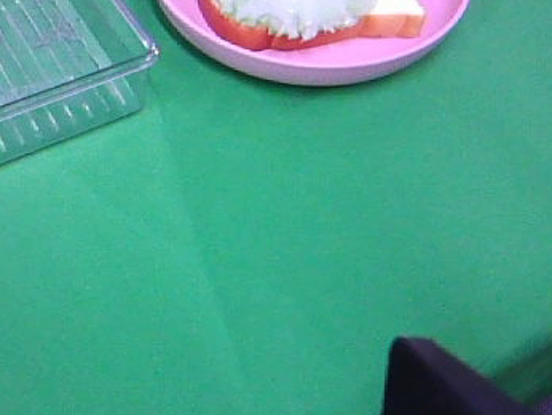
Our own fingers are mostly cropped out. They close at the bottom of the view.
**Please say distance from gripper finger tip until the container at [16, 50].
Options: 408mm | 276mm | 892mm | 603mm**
408mm

